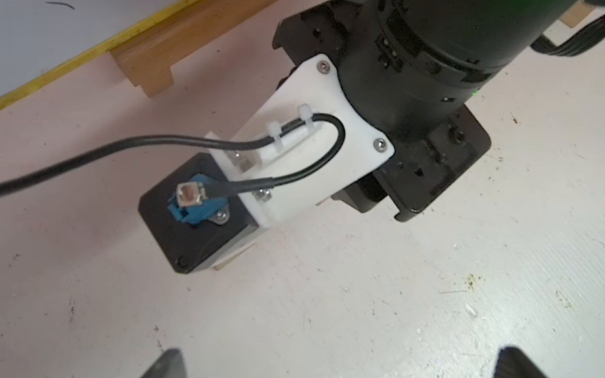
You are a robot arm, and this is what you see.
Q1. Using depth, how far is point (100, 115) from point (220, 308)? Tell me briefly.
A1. The estimated distance from point (220, 308) to point (100, 115) is 14.2 cm.

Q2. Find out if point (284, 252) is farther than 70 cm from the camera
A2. no

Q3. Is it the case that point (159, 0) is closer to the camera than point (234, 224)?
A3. no

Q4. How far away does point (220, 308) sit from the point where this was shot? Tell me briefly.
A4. From the viewpoint of this photo, point (220, 308) is 28.2 cm away.

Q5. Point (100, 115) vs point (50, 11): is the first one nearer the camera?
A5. no

